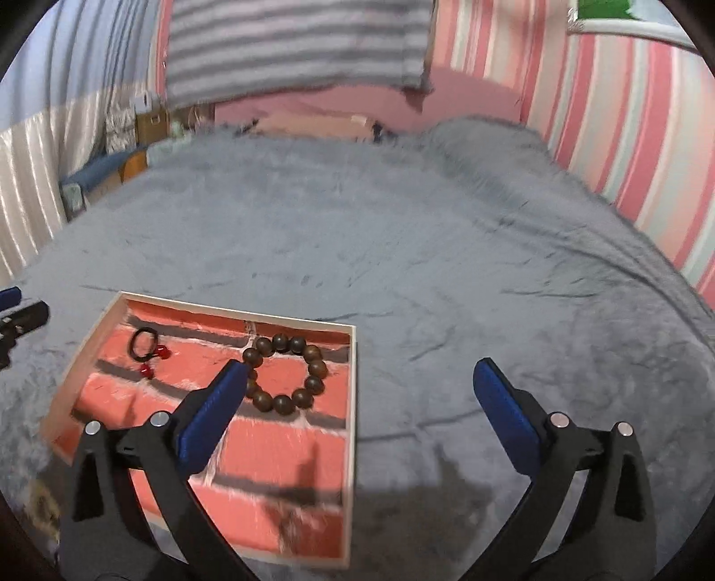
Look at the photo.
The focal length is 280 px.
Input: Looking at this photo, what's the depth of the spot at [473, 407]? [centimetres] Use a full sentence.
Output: Looking through the camera, the spot at [473, 407] is about 26.1 centimeters away.
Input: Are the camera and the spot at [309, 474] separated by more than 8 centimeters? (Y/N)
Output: Y
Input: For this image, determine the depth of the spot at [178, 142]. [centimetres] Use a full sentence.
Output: The distance from the camera to the spot at [178, 142] is 133.4 centimeters.
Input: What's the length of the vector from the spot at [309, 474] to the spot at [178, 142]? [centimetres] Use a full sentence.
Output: The actual distance between the spot at [309, 474] and the spot at [178, 142] is close to 192.0 centimeters.
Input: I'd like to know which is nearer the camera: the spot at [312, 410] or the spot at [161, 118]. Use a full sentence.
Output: The spot at [312, 410] and the spot at [161, 118] differ in depth, and the closer of them is the spot at [312, 410].
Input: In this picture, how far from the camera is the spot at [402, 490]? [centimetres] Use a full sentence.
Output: Relative to the camera, the spot at [402, 490] sits at a depth of 19.3 centimeters.
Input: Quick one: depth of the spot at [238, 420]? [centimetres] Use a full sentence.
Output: The depth of the spot at [238, 420] is 22.6 centimeters.
